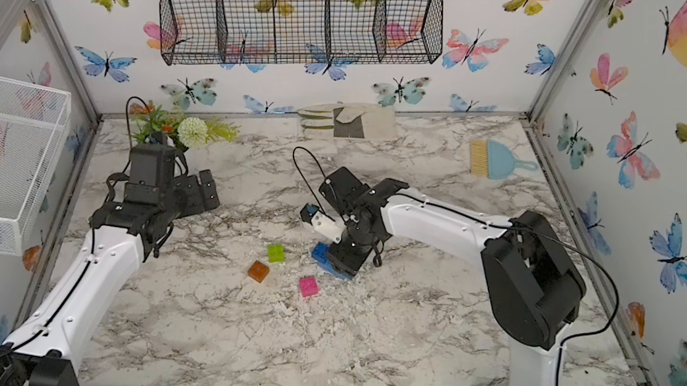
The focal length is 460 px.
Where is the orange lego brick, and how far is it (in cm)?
(259, 272), 94.3 cm
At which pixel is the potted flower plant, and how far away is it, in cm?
(184, 131), 97.6 cm
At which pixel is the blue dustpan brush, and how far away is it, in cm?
(489, 159), 114.0 cm
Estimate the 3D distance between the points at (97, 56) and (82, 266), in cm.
75.5
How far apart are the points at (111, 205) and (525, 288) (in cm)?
50.8
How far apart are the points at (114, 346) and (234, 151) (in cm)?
50.7
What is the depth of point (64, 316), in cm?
46.0
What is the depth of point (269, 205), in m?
1.057
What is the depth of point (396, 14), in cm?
100.4
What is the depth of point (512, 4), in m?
1.034
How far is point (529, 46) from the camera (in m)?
1.111
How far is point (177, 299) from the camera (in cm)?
91.9
